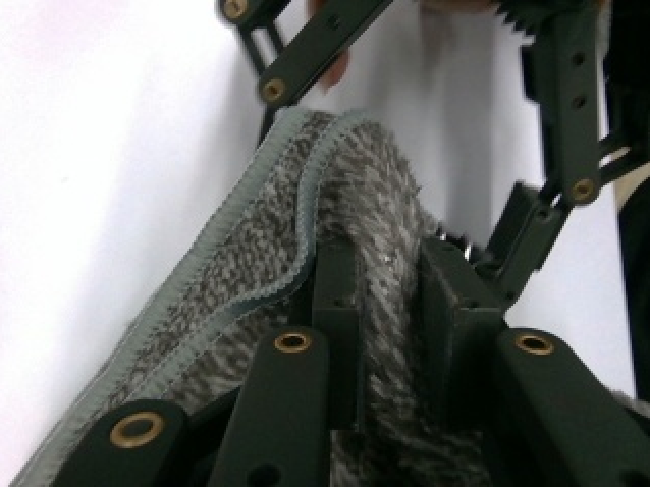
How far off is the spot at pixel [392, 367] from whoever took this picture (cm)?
The camera is 8.3 centimeters from the spot at pixel [392, 367].
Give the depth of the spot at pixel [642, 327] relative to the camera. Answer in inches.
Looks like 9.5 inches.
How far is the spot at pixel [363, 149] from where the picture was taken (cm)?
9.9 centimeters.
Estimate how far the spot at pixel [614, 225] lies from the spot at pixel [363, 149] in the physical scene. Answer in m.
Around 0.126 meters, point to point.
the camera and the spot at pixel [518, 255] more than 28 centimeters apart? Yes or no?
No.
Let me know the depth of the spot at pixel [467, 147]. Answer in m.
About 0.174 meters from the camera.
